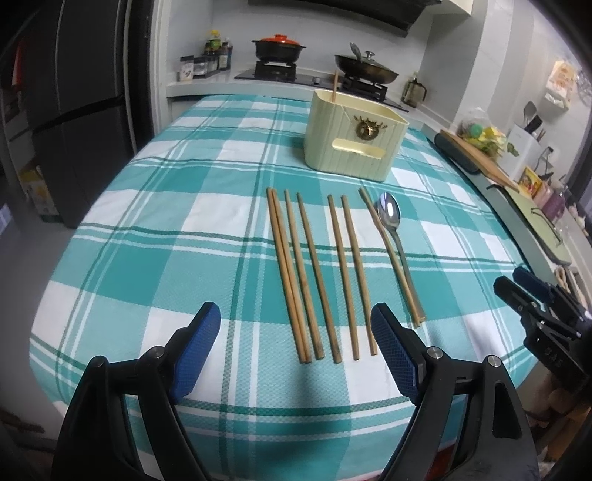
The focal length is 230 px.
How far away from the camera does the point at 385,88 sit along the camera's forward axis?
2.723 ft

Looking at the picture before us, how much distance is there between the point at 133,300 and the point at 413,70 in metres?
1.633

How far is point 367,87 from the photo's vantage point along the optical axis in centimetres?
84.2

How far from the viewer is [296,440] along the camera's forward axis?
0.121 m

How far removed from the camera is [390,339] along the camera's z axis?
0.084 metres

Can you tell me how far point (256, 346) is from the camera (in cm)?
17.3

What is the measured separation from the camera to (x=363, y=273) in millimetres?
239

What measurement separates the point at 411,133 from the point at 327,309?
833mm

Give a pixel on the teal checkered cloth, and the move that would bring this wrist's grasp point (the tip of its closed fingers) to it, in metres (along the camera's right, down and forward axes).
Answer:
(166,207), offset (-0.166, -0.084, 0.132)

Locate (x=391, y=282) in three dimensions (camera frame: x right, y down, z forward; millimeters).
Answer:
(109, 42, 239)

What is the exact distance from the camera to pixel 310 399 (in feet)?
0.483

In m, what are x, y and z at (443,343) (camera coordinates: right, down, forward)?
(0.162, 0.106, 0.193)

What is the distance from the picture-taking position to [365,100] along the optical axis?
1.241ft

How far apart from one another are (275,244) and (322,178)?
0.548 feet

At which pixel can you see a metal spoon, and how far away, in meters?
(388, 216), 0.301 meters

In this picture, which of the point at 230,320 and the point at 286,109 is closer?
the point at 230,320

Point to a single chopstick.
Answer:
(335, 87)

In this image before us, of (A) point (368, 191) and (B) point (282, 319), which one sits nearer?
(B) point (282, 319)

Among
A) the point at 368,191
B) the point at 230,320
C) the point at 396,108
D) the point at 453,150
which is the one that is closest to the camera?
the point at 230,320

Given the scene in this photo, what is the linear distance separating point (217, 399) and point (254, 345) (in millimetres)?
56

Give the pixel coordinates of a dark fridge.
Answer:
(84, 111)

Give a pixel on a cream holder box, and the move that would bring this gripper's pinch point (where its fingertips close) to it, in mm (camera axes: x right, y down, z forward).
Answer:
[355,142], offset (99, -200, 203)
